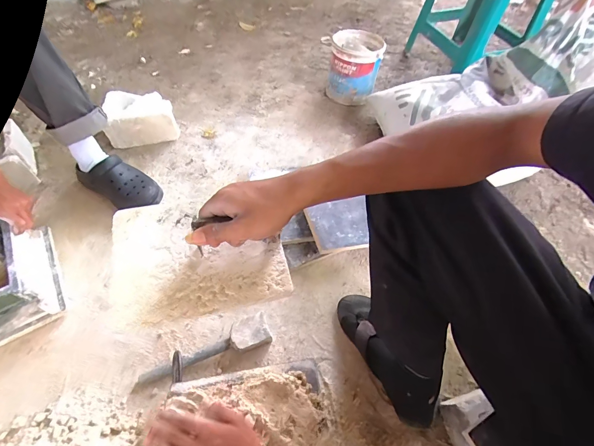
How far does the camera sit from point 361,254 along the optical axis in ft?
2.58

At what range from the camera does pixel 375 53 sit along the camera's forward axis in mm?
1003

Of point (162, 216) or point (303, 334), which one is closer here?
point (162, 216)

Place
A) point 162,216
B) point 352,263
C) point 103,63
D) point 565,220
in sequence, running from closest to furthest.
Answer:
point 162,216, point 352,263, point 565,220, point 103,63

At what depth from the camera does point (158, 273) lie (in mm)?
372

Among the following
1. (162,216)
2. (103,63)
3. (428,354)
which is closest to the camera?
(162,216)

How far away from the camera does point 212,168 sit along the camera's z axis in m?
0.91

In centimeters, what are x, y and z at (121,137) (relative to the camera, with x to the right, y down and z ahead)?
(-50.6, -24.6, 89.3)

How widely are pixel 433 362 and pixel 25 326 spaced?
2.510 ft

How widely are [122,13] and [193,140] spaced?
923mm

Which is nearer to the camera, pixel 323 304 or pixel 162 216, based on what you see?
pixel 162 216

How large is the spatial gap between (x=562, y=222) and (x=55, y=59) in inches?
50.85

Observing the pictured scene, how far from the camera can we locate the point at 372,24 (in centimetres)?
146.9

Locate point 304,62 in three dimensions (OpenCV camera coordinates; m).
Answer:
(0.030, -0.664, 1.289)

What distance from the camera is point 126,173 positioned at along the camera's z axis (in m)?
0.79

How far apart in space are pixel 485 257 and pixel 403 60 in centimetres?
127.5

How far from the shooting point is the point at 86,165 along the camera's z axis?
76.1 cm

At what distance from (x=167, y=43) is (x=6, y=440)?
134.8 centimetres

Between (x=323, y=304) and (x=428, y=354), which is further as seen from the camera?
(x=323, y=304)

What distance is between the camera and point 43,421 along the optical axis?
1.803ft

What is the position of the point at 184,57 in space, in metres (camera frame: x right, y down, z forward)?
(-0.444, -0.652, 1.224)

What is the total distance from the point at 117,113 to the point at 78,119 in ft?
0.84

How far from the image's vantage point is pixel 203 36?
129.0 centimetres
